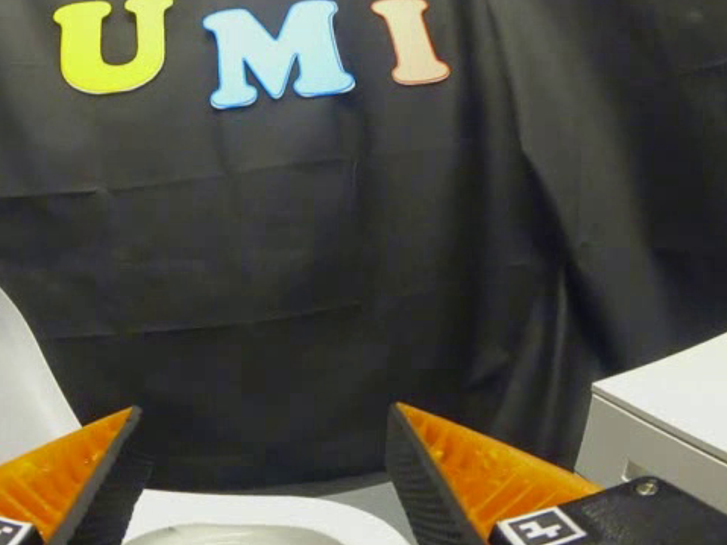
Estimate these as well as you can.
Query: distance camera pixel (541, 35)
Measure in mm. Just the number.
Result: 1057
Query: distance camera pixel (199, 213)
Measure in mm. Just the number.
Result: 1125
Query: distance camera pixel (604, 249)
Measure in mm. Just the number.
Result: 993
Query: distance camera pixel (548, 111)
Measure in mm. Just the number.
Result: 1081
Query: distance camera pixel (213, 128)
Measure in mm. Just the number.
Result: 1136
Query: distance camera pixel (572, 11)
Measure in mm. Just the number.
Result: 954
